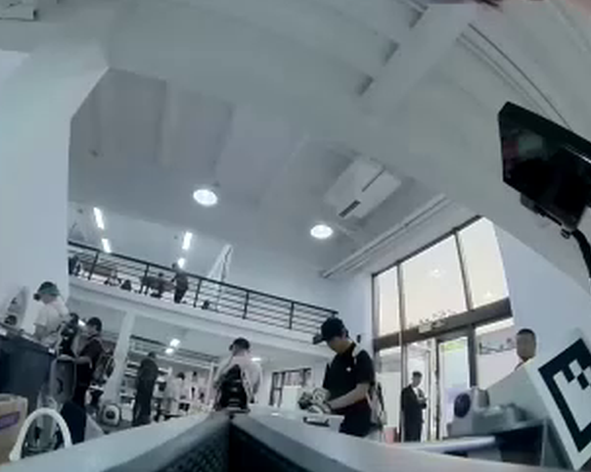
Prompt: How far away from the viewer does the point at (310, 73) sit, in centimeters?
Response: Roughly 150.1 centimeters.

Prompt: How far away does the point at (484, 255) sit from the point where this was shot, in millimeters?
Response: Close to 4993 millimeters.

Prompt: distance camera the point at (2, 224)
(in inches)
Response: About 27.2 inches.

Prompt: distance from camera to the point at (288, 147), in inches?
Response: Around 230.9 inches.

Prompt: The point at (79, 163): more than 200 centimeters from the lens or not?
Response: yes

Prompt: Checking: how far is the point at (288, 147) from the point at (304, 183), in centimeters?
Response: The distance is about 88.8 centimeters.

